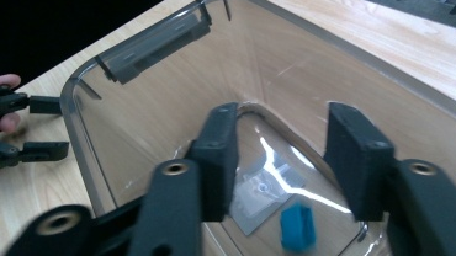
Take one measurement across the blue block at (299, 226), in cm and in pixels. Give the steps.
Actual size ≈ 2.6 cm
Edge pixels: (281, 228), (313, 226)
Apparent size = √((313 - 281)² + (228 - 226)²) = 32 px
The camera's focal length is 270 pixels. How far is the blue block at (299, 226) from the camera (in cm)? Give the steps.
Depth = focal length × actual size / apparent size = 270 × 2.6 / 32 = 21.9 cm
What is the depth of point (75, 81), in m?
0.19
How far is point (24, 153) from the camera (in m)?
0.27
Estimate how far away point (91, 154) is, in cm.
14.7
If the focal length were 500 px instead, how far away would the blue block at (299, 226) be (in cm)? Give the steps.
Depth = focal length × actual size / apparent size = 500 × 2.6 / 32 = 40.6 cm
